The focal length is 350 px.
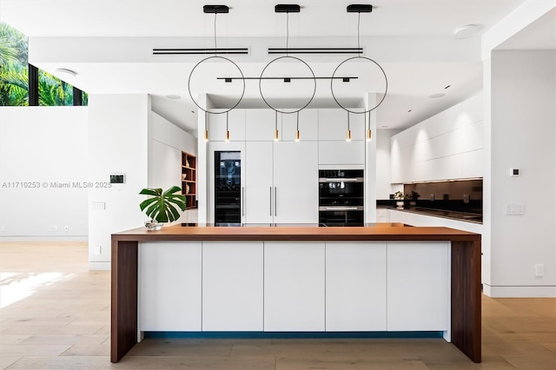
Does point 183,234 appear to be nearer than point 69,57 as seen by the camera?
Yes

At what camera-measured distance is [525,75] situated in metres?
3.96

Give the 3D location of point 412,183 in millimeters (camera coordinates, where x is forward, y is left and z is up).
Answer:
(7512, -2872, 28)

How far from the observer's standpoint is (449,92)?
512cm

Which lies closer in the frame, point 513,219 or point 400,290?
point 400,290

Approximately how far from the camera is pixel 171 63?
406 cm

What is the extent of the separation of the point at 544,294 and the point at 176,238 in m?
4.05

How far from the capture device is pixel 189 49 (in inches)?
155

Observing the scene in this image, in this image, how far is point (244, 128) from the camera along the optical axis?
531 cm

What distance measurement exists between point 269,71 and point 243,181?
170 cm

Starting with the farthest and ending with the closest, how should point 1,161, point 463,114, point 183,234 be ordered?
point 1,161
point 463,114
point 183,234

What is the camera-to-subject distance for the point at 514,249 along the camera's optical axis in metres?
3.91

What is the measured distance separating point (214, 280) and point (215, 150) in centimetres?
281

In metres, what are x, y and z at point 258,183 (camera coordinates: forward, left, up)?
(5.29, 0.29, 0.02)

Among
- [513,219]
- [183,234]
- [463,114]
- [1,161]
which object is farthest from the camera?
[1,161]

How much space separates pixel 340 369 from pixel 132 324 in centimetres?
162

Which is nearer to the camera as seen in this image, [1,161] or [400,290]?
[400,290]

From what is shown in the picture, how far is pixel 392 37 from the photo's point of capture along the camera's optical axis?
4008mm

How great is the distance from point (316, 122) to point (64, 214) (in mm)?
6129

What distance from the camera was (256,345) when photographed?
2768 mm

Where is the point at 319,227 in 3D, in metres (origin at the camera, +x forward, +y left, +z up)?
(2.95, -0.35, -0.36)

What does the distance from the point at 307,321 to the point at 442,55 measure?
3.29 metres

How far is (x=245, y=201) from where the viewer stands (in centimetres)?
526
